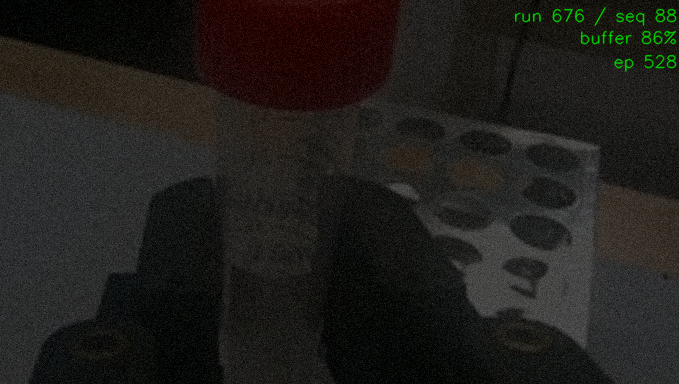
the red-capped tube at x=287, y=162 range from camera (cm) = 7
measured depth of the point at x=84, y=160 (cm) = 36
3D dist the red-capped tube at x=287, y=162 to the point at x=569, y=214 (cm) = 18
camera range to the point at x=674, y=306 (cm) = 32
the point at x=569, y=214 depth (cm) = 24
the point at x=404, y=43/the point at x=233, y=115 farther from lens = point at x=404, y=43
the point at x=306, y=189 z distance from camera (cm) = 8
